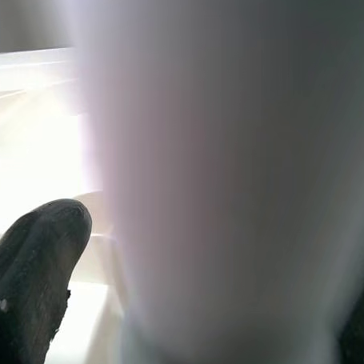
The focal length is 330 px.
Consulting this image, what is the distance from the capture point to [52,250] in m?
0.07

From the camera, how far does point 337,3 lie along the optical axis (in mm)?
90

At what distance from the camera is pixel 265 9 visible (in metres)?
0.09

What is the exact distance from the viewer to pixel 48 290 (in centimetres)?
6.7

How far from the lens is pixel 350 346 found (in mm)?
70

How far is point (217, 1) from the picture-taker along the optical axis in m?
0.09

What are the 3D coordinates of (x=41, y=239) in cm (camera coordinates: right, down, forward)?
(-3.1, 1.3, 6.9)

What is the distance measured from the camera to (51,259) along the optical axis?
0.07 metres

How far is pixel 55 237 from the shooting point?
0.243 ft

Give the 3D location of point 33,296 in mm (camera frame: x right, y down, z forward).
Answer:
(-29, 23, 61)

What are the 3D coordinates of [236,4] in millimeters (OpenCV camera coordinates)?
(15, -50, 91)

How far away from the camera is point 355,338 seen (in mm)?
69
